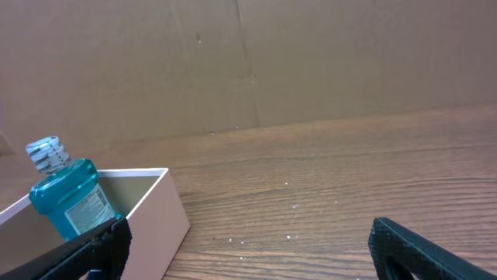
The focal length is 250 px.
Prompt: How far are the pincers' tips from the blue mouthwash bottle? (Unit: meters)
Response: I'd put it at 0.286 m.

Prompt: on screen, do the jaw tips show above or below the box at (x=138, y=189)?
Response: The jaw tips appear below the box at (x=138, y=189) in the photo.

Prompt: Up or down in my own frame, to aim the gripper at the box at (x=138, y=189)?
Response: The gripper should go down.

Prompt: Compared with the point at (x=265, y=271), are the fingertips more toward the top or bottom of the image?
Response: The fingertips are closer to the top edge than the point at (x=265, y=271).

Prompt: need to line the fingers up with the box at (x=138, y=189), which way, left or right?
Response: Left, that's it.

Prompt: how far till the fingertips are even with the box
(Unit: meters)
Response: Roughly 0.219 m ahead of the tips.

